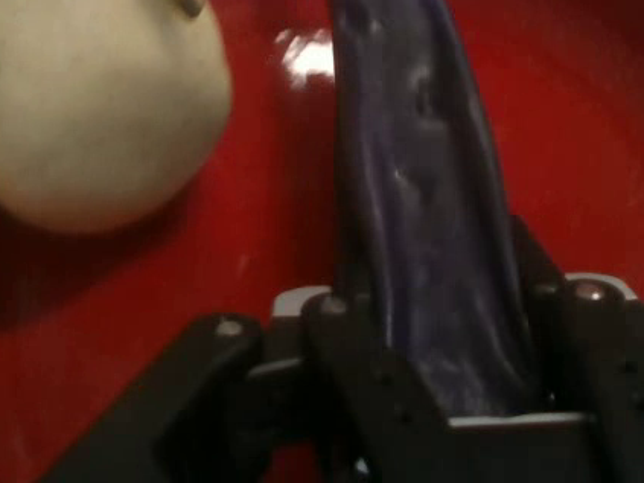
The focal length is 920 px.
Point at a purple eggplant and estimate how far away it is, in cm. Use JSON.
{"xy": [422, 194], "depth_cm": 17.1}
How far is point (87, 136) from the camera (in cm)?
19.3
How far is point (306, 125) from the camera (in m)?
0.26
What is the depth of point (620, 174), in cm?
25.2
